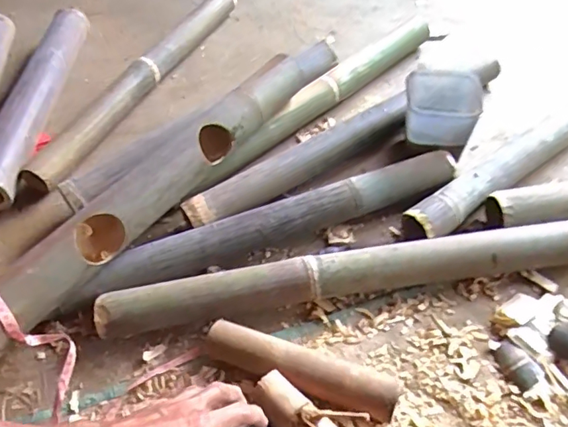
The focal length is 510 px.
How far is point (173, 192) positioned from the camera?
71.0 cm

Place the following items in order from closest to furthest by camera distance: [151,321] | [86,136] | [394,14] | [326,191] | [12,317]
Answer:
[12,317] → [151,321] → [326,191] → [86,136] → [394,14]

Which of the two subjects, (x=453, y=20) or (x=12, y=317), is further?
(x=453, y=20)

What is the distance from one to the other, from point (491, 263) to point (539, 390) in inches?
6.26

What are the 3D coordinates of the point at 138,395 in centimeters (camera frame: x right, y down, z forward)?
(-18.0, 22.5, 63.3)

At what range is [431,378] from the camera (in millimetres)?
615

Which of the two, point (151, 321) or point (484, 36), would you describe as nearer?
point (151, 321)

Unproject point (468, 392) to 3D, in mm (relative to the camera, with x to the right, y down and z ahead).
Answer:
(216, 209, 600)

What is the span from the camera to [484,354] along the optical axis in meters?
0.629

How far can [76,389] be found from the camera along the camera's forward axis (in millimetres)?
644

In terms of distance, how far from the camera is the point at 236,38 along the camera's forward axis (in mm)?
1058

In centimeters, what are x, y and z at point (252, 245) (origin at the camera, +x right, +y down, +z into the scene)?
(-4.5, 4.6, 73.5)

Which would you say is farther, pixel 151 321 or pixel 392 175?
pixel 392 175

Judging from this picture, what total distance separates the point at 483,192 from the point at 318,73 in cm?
35.2

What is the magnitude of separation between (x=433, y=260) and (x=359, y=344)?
14.3 centimetres

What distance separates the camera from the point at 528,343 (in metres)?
0.619

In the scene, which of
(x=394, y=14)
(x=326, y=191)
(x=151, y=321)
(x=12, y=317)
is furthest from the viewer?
(x=394, y=14)

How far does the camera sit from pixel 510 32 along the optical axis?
1.132 metres

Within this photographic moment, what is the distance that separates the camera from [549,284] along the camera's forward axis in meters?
0.680

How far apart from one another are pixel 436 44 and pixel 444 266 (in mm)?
531

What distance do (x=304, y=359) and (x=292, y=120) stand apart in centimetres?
42.5

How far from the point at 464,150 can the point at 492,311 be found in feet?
0.911

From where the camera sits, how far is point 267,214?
0.729 meters
